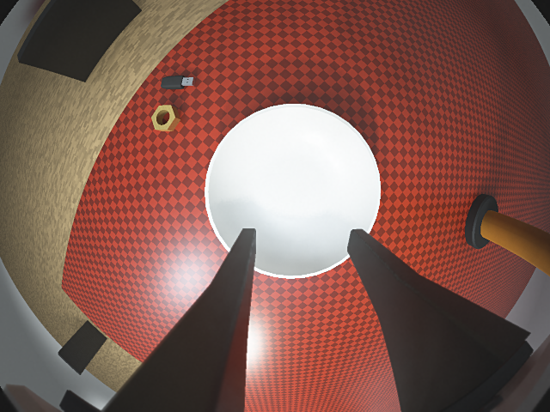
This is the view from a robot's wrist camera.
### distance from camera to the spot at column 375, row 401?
It's 13.0 in away.

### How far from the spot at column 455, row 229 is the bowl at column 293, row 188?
Roughly 10.2 in.

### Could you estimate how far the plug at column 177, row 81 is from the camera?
It's 6.5 in away.

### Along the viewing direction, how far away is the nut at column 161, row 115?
7.0 in.

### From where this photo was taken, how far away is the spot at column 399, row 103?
That's 7.2 in.

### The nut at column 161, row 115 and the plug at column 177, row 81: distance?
roughly 1.5 in

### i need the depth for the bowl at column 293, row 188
Its depth is about 7.8 in.

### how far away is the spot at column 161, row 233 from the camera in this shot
The spot at column 161, row 233 sits about 8.3 in away.

